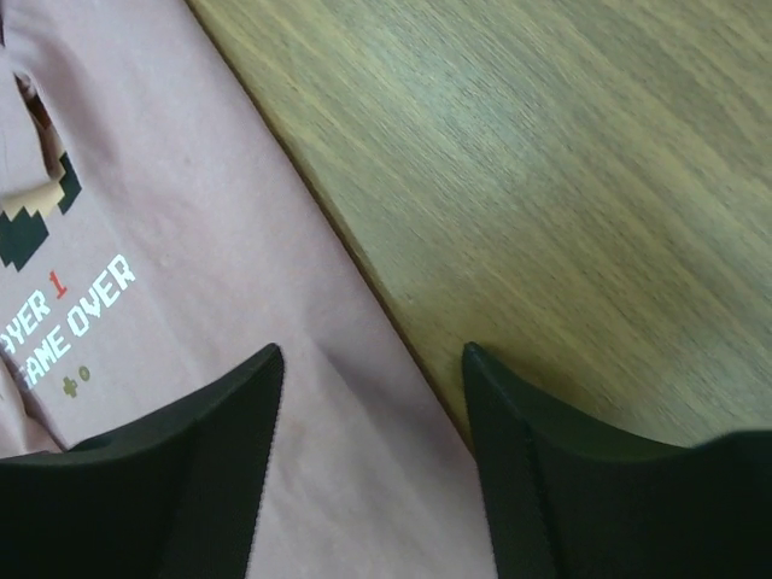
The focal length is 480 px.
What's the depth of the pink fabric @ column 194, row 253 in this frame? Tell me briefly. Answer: 0.182 meters or so.
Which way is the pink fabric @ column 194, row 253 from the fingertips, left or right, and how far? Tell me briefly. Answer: From here, 0.069 meters to the left.
